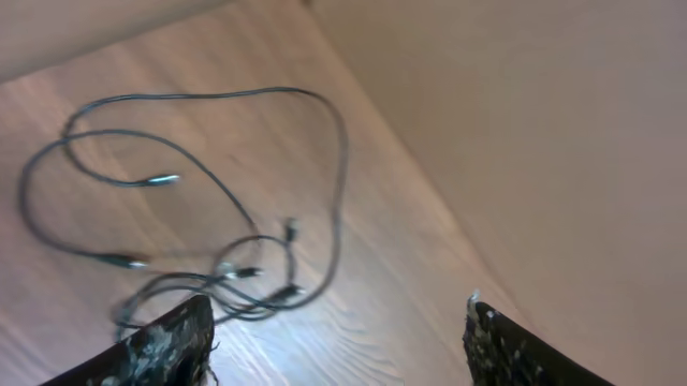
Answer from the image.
The camera sees the spot at (622, 308) at a depth of 48.5 cm.
The depth of the spot at (341, 90) exceeds that of the spot at (645, 88) by 24.9 cm.
The spot at (62, 98) has a depth from the camera of 40.9 cm.
Measured from the camera, the spot at (78, 108) is 41.4 cm away.
